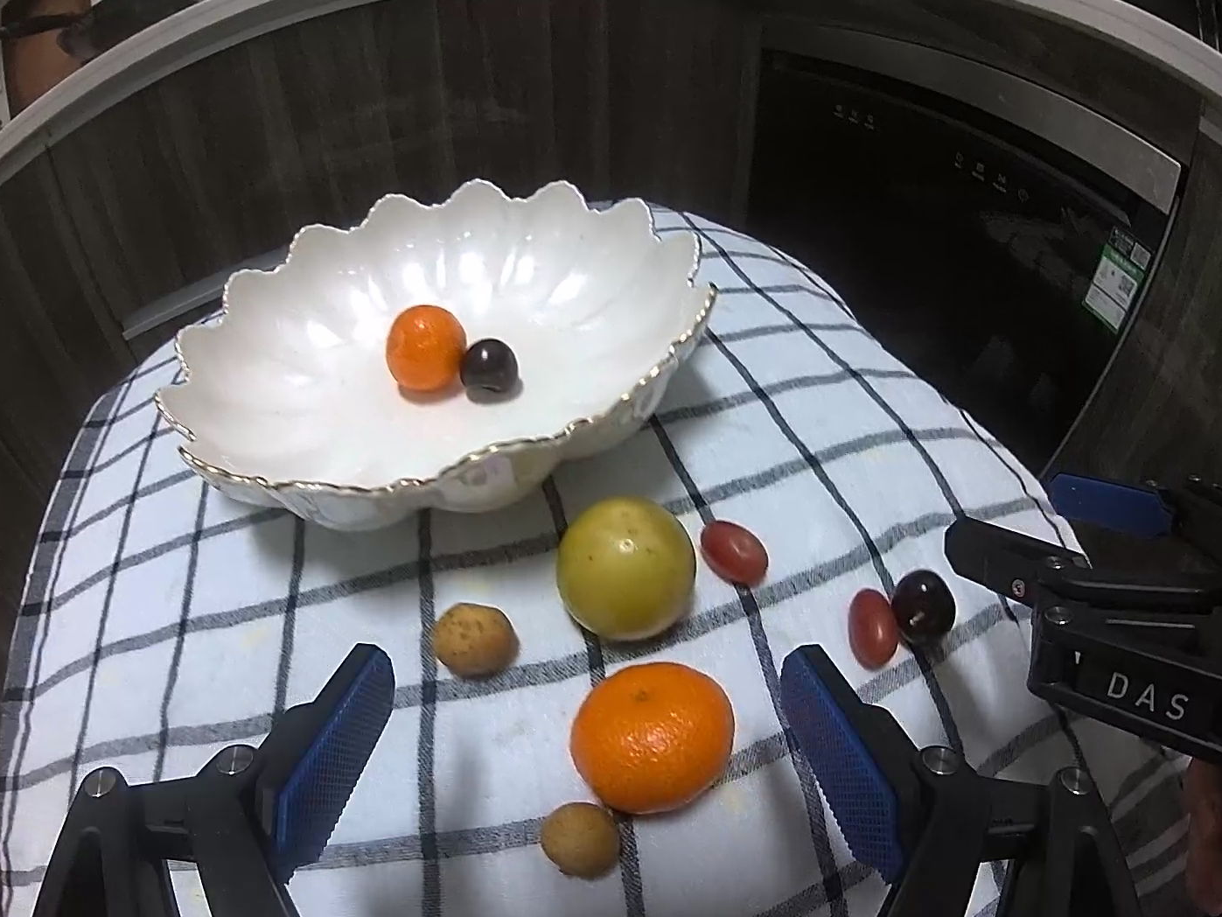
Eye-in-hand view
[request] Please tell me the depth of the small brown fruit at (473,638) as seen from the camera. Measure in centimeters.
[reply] Approximately 16.7cm.
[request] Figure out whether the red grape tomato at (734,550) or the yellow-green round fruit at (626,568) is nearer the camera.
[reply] The yellow-green round fruit, it seems.
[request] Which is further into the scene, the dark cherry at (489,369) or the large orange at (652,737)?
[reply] It's the dark cherry.
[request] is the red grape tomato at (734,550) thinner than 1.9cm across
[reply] nope
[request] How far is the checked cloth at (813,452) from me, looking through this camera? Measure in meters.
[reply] Roughly 0.240m.
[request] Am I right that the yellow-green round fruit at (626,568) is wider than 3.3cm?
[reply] yep
